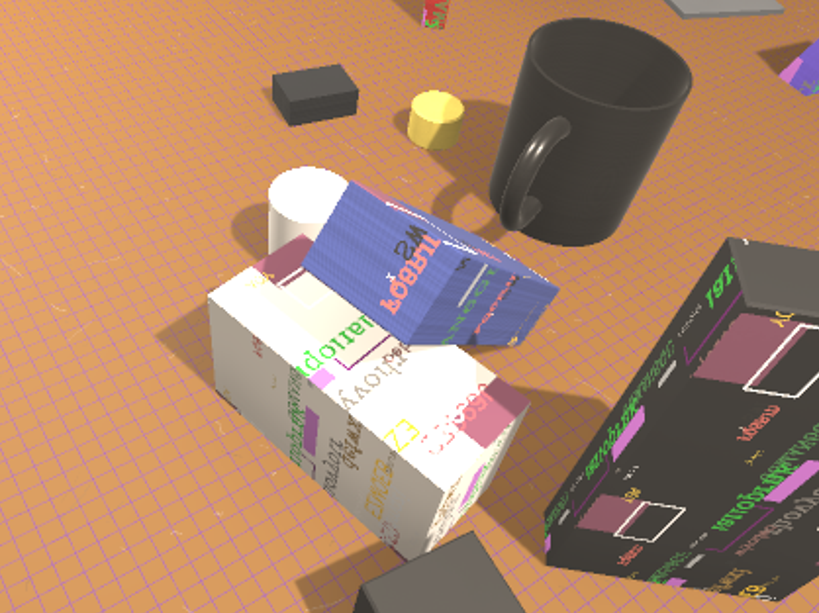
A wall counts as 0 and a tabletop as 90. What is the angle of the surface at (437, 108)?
Approximately 89 degrees
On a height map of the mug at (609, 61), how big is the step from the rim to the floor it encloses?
Approximately 8.3 centimetres
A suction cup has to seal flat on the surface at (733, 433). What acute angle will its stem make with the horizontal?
Approximately 0 degrees
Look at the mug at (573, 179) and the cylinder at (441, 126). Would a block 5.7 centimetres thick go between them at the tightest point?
No
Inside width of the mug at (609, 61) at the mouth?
Approximately 7.5 centimetres
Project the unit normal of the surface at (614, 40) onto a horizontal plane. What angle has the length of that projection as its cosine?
Approximately 0 degrees
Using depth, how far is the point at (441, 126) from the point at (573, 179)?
Approximately 9.4 centimetres
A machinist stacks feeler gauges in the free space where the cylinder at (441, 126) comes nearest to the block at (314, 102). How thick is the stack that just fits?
Approximately 3.3 centimetres
